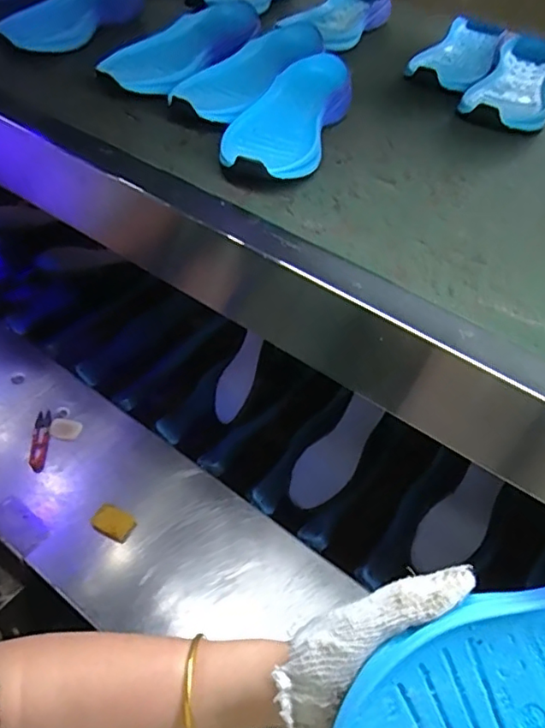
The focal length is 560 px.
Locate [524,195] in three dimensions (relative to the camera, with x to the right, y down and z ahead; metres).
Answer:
(0.252, -0.168, 0.569)

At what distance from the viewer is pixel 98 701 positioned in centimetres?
31.8

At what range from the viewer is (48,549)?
2.391 ft

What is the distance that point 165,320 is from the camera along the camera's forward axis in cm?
106.6

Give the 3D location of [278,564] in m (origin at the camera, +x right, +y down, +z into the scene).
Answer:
(0.008, 0.260, 0.724)

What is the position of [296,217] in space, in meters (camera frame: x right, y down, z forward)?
(0.022, -0.133, 0.514)

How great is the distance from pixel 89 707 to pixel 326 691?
136 mm

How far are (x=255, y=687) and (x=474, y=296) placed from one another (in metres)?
0.325

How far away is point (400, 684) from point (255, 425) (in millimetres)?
642

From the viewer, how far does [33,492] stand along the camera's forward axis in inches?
30.71

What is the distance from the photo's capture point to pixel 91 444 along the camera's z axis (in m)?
0.844

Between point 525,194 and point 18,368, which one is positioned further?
point 18,368

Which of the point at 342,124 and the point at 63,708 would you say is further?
the point at 342,124

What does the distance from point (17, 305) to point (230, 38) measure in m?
0.667

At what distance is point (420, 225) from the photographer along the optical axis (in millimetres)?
515

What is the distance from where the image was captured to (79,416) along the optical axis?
0.881 meters

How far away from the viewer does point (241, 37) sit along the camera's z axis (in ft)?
2.424

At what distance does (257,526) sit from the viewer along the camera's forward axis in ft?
2.502

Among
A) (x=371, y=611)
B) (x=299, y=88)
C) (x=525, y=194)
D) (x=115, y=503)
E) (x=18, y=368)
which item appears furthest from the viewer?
(x=18, y=368)

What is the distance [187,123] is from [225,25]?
237mm

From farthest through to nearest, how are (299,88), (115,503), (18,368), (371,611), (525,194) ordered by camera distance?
1. (18,368)
2. (115,503)
3. (299,88)
4. (525,194)
5. (371,611)

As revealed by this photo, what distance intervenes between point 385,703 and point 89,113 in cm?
66.4

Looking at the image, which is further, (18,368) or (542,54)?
(18,368)
